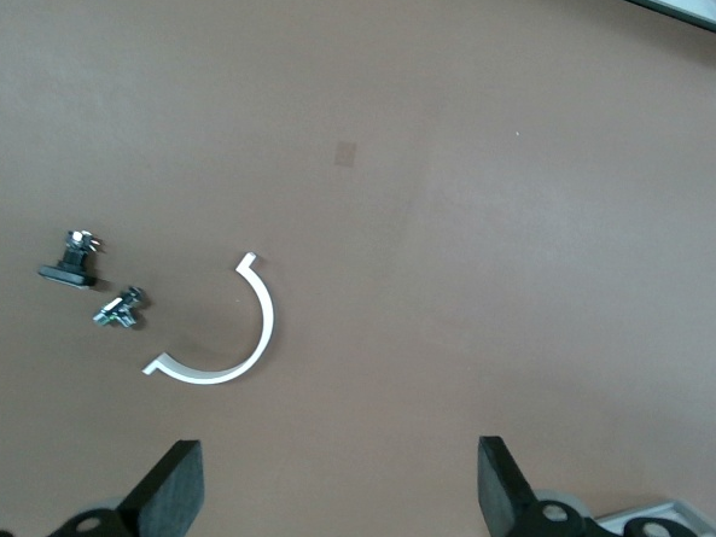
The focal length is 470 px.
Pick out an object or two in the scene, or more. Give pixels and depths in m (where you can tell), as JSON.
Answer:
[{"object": "bare brown counter", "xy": [489, 217], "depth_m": 0.580}, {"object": "white half-ring clip", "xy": [268, 320]}]

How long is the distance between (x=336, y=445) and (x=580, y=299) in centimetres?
36.9

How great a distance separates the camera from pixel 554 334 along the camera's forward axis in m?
0.600

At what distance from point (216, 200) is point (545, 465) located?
0.549m

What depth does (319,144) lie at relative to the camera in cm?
56.3

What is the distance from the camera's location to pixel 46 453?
0.589 meters

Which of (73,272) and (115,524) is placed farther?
(73,272)

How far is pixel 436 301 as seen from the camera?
1.933ft

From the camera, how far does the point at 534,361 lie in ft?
1.978

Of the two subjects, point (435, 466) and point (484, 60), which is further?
point (435, 466)

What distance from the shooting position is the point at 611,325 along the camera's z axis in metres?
0.602

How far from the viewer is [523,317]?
0.596m

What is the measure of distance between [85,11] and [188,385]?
451 millimetres

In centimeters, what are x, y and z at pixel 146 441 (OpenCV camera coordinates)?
(-26.6, 21.8, 59.3)

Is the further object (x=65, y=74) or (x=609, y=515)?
(x=609, y=515)

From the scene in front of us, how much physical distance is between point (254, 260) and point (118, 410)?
0.255 metres

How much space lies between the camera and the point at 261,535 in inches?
24.14

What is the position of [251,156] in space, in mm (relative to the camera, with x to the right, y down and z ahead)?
(-126, -134, 561)
